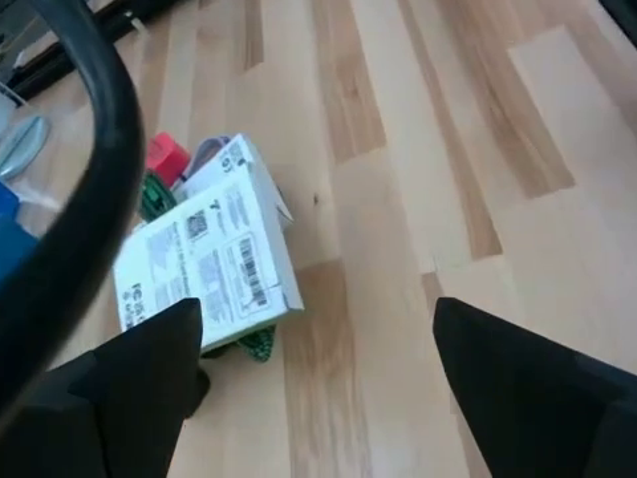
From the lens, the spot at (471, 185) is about 257 millimeters away.
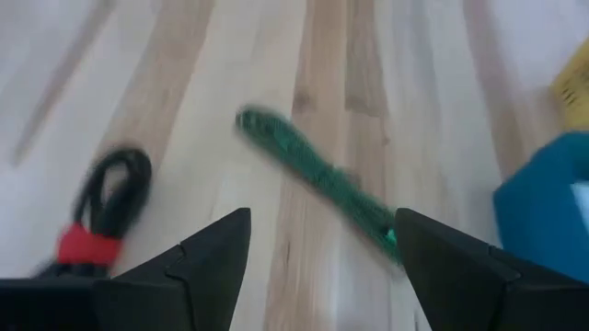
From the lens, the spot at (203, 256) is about 67 millimeters away.
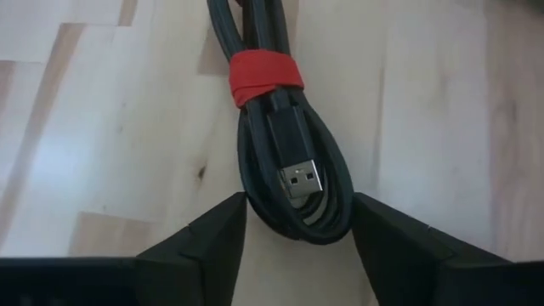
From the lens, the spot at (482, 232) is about 106 millimeters away.
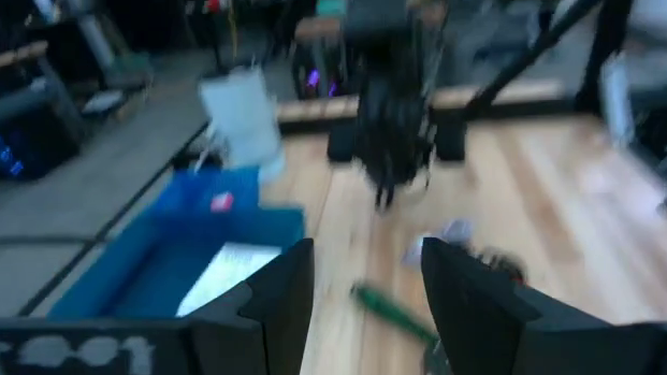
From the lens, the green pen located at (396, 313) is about 363 millimeters away.
